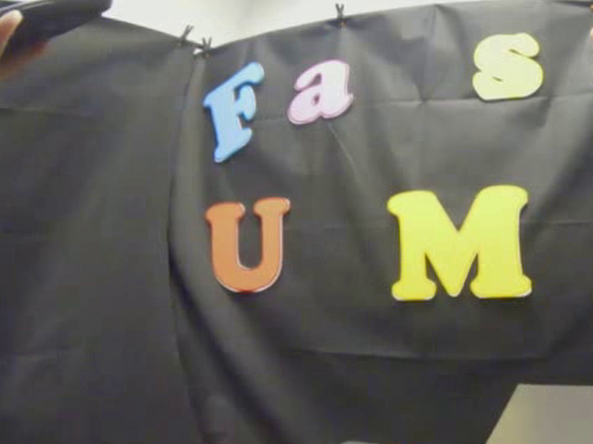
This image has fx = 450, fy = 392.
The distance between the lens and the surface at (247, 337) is 4.5 ft.
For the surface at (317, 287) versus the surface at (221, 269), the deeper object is the surface at (221, 269).
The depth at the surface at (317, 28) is 4.8 ft.
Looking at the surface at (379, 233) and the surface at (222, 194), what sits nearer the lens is the surface at (379, 233).
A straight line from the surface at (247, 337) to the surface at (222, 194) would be 1.7 ft long.
